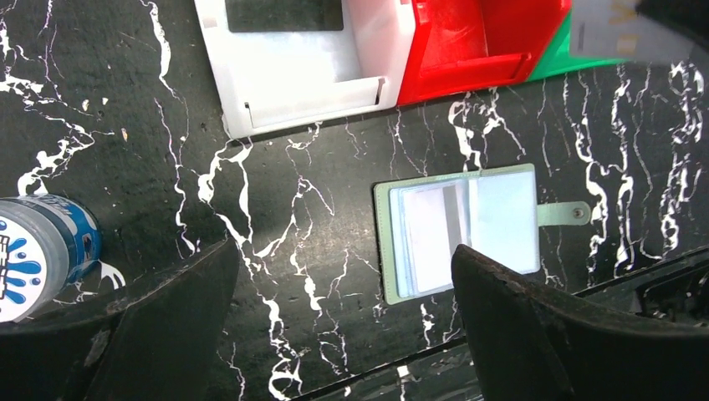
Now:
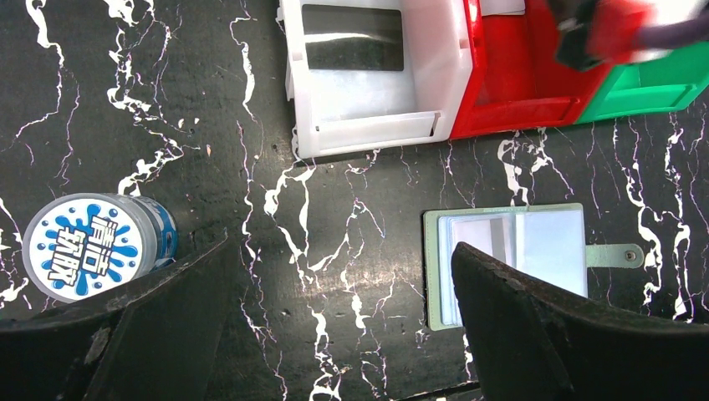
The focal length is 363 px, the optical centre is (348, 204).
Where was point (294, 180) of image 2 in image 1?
[229, 161]
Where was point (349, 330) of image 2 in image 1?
[305, 313]
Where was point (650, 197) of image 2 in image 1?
[597, 152]
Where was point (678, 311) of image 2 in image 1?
[620, 259]
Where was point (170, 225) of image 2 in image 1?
[88, 225]
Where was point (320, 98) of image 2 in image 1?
[249, 67]
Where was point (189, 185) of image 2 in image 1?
[106, 177]
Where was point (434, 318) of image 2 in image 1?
[391, 292]
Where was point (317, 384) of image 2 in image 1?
[275, 370]
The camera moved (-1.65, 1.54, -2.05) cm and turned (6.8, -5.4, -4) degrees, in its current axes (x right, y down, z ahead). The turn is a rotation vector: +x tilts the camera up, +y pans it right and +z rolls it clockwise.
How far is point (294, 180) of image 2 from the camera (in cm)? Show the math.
Same point in image 1: (229, 161)
Lens distortion: small
Without the rotation = (229, 161) rotated by (-6.8, 5.4, 4) degrees = (268, 198)
Disparity in x = 268 - 294 = -26 px
Pixels from centre = 268 - 348 = -80 px
Depth = (focal length × move right - pixels from centre × move ahead) / disparity = (363 × (-1.65) - (-80) × (-2.05)) / (-26) = (-598.95 - 164) / (-26) = -762.95 / (-26) = 29.3 cm
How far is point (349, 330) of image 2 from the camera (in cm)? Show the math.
Same point in image 1: (305, 313)
Lens distortion: small
Without the rotation = (305, 313) rotated by (-6.8, 5.4, 4) degrees = (329, 359)
Disparity in y = 359 - 330 = 29 px
Pixels from centre = 359 - 204 = 155 px
Depth = (focal length × move down - pixels from centre × move ahead) / disparity = (363 × 1.54 - 155 × (-2.05)) / 29 = (559.02 - (-317.75)) / 29 = 876.77 / 29 = 30.2 cm
